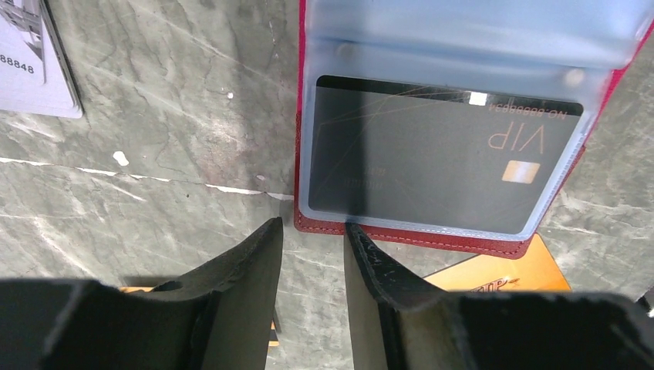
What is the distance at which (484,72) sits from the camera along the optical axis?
10.2cm

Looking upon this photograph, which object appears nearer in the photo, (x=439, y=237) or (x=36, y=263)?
(x=439, y=237)

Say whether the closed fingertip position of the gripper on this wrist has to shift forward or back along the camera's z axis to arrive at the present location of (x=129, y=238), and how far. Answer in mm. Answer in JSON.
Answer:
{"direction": "forward", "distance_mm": 21}

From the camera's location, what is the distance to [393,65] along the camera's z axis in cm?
10.4

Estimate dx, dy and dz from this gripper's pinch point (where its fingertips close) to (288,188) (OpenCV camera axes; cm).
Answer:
(-1.0, -1.7, -0.5)

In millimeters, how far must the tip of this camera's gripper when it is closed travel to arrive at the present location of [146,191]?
78

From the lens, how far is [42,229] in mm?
172

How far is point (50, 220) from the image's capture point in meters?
0.167

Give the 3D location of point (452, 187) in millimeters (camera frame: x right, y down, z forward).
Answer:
(47, 0, 123)

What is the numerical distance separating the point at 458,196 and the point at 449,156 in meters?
0.019

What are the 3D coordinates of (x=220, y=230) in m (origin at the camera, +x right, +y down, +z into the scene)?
(-0.051, 0.021, 0.162)

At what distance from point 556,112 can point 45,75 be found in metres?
0.175

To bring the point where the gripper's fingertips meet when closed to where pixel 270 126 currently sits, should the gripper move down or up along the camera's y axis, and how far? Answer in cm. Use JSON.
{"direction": "up", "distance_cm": 4.1}

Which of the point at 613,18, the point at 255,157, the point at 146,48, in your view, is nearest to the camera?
the point at 613,18

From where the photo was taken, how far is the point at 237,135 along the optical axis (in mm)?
132

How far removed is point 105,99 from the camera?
127 millimetres

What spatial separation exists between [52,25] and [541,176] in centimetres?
17.7

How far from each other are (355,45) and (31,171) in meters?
0.156

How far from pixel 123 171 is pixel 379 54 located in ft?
0.391

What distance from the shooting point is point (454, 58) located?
10.1 centimetres

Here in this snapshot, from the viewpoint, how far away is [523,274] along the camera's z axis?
16.3 cm

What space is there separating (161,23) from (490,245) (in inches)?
5.98

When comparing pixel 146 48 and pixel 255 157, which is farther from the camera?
pixel 255 157

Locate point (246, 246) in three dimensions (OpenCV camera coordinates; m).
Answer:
(-0.025, 0.019, 0.106)

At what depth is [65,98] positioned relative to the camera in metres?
0.123

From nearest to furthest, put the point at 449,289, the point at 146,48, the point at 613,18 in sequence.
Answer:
the point at 613,18 < the point at 146,48 < the point at 449,289

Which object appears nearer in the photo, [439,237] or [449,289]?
[439,237]
